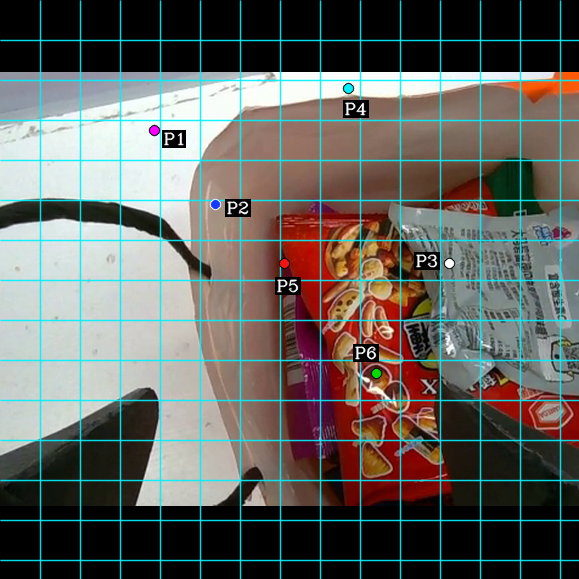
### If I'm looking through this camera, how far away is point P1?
468 mm.

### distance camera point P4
487 mm.

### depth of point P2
188 mm.

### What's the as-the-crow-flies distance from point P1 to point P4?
197 mm.

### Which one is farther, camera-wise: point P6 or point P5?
Point P5.

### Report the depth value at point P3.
195 mm.

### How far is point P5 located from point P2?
58 mm.

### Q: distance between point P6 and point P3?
55 mm.

